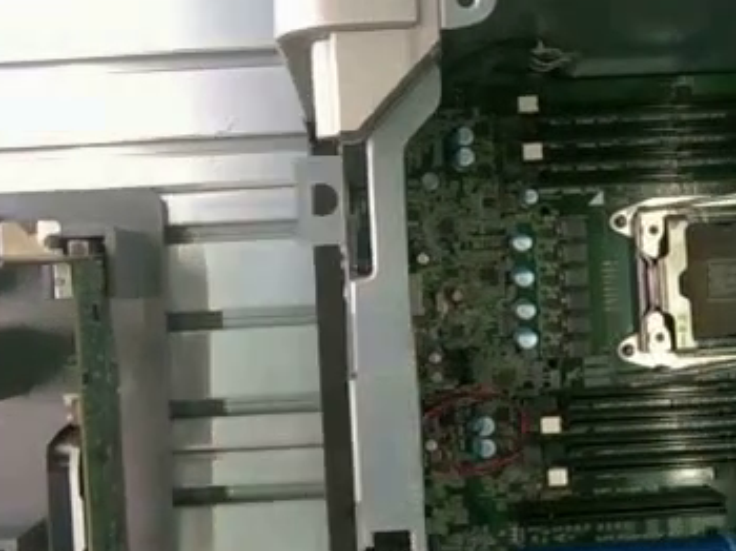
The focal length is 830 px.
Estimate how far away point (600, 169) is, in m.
0.361
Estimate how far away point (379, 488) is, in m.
0.210
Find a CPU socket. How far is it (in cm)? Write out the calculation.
Location: (732, 266)
Edges: (724, 196), (735, 362)
Size in pixels = sqrt((735 - 724)**2 + (362 - 196)**2) = 166 px
Physical size ~ 7.2 cm
Distance = focal length * physical size / size in pixels = 830 * 7.2 / 166 = 36.0 cm
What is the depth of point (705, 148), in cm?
36.1
